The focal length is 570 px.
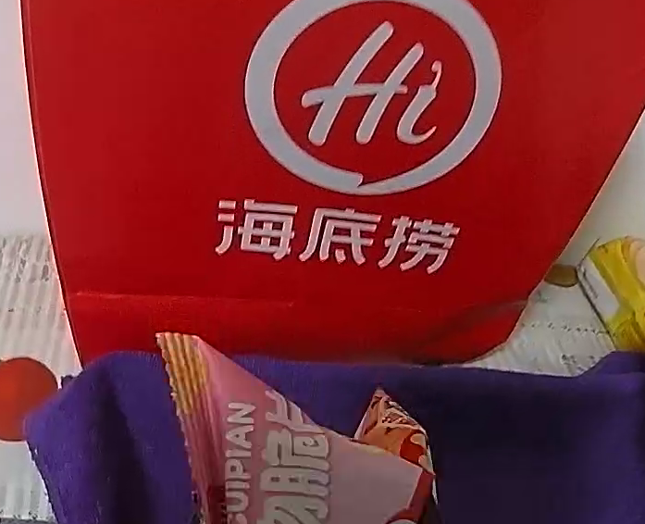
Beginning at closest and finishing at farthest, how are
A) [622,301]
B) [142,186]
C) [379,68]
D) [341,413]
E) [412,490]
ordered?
[412,490], [379,68], [142,186], [341,413], [622,301]

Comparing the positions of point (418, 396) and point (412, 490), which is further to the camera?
point (418, 396)

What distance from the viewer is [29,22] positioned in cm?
14.5

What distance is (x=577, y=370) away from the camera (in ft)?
1.078

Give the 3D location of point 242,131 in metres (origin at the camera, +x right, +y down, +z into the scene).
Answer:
(-0.026, -0.044, 0.186)

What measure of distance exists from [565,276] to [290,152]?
28.6 centimetres

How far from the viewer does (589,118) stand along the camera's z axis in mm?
195

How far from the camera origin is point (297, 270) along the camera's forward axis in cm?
23.3

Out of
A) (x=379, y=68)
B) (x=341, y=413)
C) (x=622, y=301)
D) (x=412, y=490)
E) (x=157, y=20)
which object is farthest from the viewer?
(x=622, y=301)

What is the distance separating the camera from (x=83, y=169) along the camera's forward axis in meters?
0.187

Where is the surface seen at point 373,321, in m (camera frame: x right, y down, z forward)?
(0.023, 0.027, 0.259)

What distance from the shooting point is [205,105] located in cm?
17.7

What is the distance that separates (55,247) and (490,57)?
17.5 cm

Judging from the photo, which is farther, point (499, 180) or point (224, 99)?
point (499, 180)

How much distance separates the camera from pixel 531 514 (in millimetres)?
235

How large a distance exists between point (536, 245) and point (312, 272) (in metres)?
0.100

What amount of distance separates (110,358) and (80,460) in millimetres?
47

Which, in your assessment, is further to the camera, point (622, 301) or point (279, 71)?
point (622, 301)

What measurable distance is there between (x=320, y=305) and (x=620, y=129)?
148 mm

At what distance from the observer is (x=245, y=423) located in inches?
3.57

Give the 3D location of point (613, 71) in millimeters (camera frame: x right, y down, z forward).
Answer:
(105, -73, 181)

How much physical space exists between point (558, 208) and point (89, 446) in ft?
0.693

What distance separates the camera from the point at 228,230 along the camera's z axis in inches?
8.51
